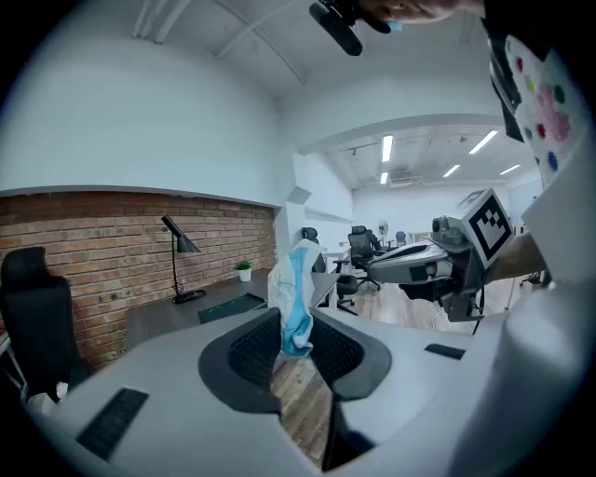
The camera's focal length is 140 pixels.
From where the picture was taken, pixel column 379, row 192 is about 5.31m away.
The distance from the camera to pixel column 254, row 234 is 1.44m.
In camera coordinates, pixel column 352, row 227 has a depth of 2.84m.
